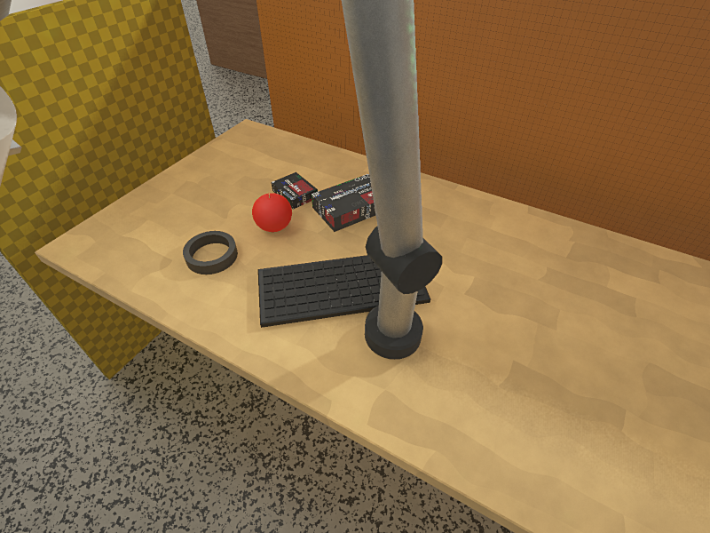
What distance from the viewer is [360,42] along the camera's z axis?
1.070ft

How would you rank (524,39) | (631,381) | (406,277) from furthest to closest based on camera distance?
(524,39)
(631,381)
(406,277)

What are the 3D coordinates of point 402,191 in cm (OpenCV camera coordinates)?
(5.0, -7.9, 44.0)

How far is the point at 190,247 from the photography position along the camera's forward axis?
81.4 centimetres

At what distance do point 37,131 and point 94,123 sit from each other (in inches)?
5.09

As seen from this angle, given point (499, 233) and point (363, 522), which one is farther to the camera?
point (363, 522)

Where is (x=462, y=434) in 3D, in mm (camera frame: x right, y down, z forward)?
(152, 237, 587)

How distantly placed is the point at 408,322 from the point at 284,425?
78.3 centimetres

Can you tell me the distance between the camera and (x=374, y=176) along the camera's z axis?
1.427 feet

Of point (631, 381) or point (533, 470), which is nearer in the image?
point (533, 470)

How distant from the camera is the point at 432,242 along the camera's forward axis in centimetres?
86.4

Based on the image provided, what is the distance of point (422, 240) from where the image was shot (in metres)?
0.53

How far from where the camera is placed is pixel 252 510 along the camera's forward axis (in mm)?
1091

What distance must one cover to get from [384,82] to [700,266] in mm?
828

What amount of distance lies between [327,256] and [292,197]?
0.594 feet

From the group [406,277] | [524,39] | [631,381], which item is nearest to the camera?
[406,277]

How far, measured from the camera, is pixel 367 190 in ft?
3.02

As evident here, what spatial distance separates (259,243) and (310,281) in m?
0.17

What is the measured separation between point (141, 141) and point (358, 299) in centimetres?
82.0

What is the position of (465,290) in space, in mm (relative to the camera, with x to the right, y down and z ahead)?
(206, 44, 774)

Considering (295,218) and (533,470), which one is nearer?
(533,470)

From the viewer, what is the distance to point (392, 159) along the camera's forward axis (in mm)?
406

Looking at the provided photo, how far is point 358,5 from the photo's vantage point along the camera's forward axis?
30.5 centimetres
